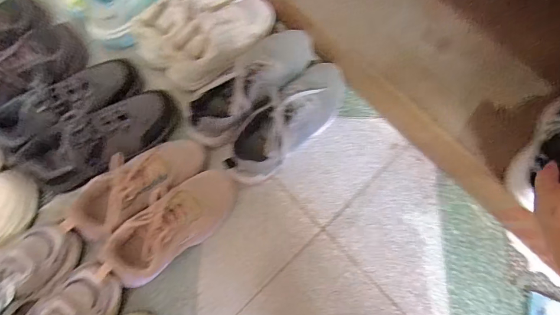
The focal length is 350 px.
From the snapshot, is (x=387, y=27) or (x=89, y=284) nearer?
(x=89, y=284)

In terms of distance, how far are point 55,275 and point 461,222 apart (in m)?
0.70

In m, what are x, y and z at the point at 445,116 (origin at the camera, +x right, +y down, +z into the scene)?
(0.271, -0.067, 0.567)

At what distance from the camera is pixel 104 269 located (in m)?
0.54

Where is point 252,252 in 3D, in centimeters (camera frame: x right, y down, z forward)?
(-4.8, 16.8, 61.1)

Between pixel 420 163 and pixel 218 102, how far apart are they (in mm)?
396

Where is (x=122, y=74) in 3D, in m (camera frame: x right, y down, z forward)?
(-0.291, -0.155, 0.642)

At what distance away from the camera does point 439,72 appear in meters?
0.60

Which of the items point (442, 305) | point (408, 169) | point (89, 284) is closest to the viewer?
point (89, 284)

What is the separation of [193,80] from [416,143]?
0.43 meters

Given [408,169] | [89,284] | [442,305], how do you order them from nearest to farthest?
[89,284] < [442,305] < [408,169]

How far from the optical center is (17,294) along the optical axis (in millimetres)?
525

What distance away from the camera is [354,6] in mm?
673

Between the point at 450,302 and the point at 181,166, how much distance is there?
20.49 inches

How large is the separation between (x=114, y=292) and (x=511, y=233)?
0.69 metres

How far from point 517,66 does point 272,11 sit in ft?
1.50

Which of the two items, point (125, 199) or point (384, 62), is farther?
point (384, 62)

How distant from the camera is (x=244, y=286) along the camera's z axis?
59.4cm

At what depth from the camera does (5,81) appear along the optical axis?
0.60m

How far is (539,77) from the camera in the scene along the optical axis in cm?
58.1

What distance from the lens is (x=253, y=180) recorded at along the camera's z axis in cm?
62.3

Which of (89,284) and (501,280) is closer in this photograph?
(89,284)

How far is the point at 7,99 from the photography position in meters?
0.59
